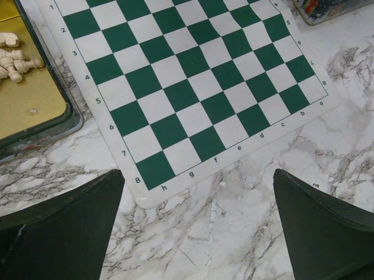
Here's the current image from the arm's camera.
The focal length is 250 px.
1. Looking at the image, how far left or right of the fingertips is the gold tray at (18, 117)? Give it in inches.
Left 8.5 in.
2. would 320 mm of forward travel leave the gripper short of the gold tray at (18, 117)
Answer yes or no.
No.
